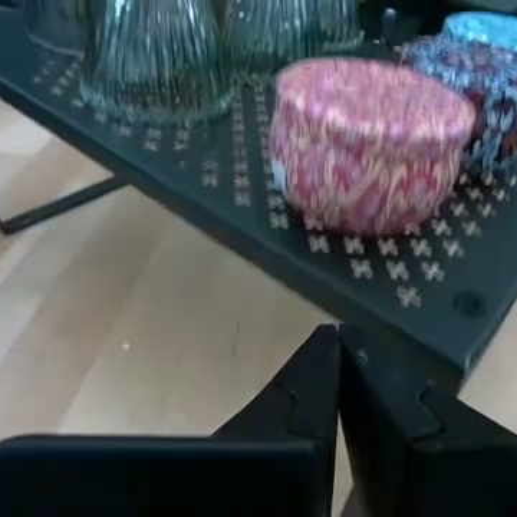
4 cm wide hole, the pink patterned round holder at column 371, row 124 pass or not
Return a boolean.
False
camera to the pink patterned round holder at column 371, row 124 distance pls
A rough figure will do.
12 cm
